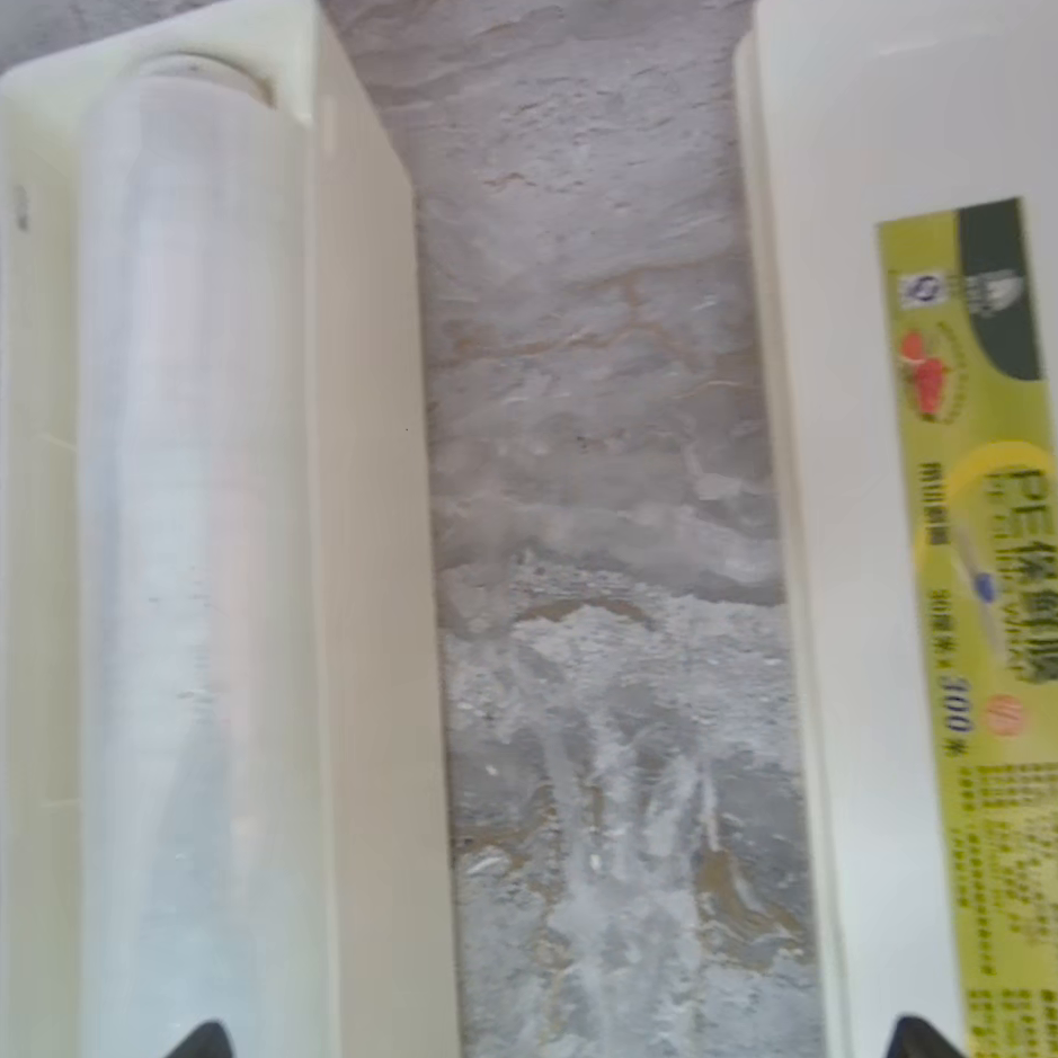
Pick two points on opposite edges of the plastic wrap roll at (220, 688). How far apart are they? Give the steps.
Actual span ≈ 5.3 cm
Opposite edges: (83, 693), (313, 685)
Span in the image = √((313 - 83)² + (693 - 685)²) = 230 px
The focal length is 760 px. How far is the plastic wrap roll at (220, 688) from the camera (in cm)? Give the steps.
Depth = focal length × actual span / span in the image = 760 × 5.3 / 230 = 17.5 cm
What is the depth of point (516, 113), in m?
0.236
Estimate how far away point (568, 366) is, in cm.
22.4
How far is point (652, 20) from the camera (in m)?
0.230
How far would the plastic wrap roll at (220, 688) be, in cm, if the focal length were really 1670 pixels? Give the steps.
Depth = focal length × actual span / span in the image = 1670 × 5.3 / 230 = 38.5 cm
